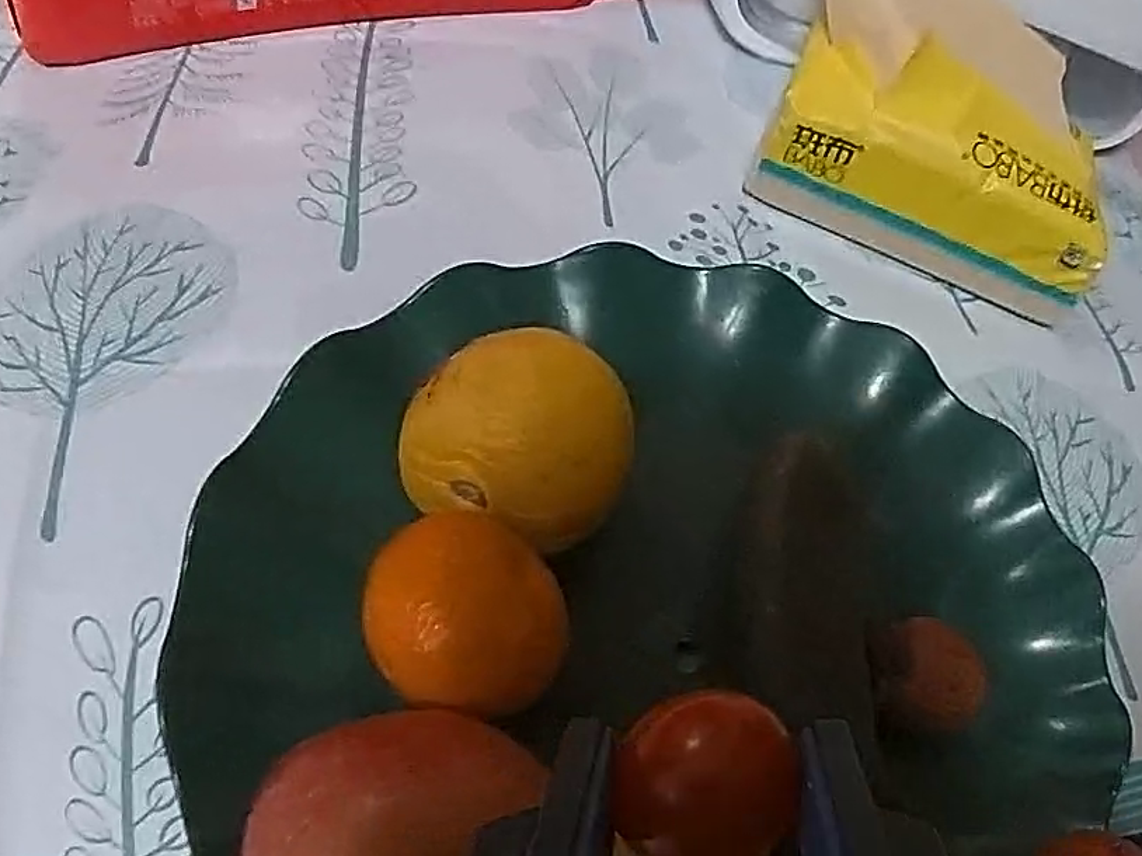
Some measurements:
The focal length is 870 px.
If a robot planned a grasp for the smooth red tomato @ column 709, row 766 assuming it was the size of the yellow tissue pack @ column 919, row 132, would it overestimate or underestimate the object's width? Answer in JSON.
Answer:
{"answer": "overestimate"}
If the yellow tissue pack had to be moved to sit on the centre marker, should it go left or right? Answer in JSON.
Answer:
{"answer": "left"}
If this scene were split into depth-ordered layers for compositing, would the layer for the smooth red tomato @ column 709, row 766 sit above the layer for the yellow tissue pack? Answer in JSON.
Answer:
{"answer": "yes"}
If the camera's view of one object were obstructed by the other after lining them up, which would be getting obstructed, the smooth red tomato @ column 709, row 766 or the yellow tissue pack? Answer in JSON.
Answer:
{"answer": "the yellow tissue pack"}
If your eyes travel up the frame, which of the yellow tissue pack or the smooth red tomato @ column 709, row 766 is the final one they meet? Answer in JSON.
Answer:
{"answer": "the yellow tissue pack"}
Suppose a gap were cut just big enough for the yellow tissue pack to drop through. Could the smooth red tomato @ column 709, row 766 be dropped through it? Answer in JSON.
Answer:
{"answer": "yes"}
